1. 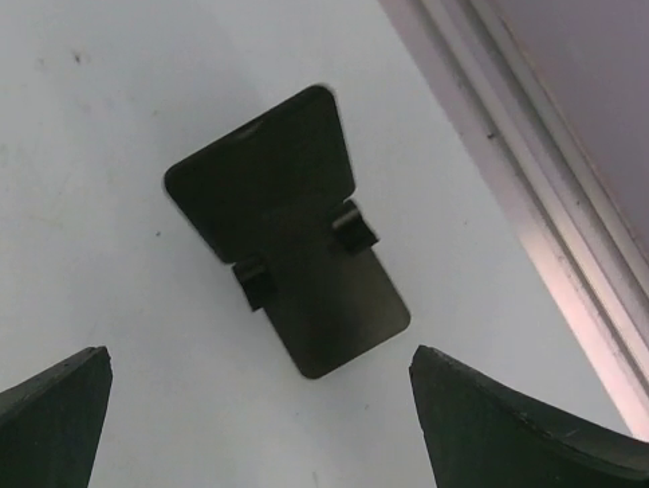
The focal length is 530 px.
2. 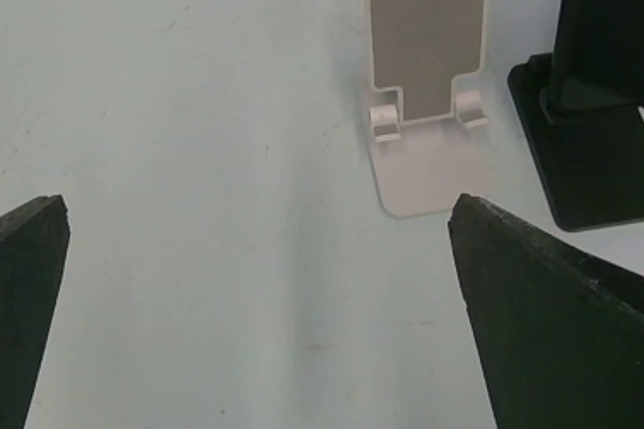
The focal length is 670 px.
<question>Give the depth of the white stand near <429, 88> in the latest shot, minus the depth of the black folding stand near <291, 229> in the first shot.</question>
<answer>14.7cm.</answer>
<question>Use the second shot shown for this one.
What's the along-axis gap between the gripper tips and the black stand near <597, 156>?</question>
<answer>About 16.4cm.</answer>
